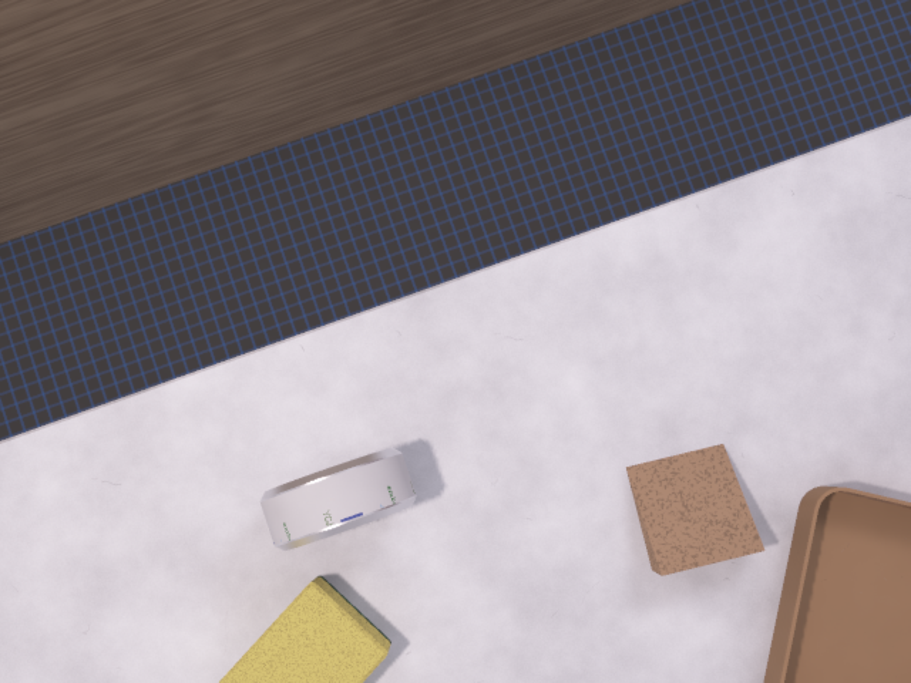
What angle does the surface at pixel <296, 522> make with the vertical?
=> 59°
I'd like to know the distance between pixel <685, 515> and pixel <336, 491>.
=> 211mm
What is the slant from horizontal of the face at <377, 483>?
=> 39°
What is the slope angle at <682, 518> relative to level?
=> 27°
